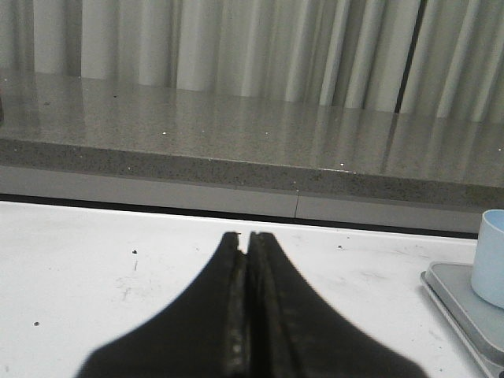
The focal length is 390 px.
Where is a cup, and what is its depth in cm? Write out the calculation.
Pixel: (491, 258)
Edge pixels: (487, 210), (487, 302)
Size in the image = 302 − 210 = 92 px
Actual size ≈ 9.4 cm
Distance = focal length × actual size / size in the image = 390 × 9.4 / 92 = 39.8 cm
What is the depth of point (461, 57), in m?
1.156
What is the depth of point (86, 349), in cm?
33.6
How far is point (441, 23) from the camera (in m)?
1.148
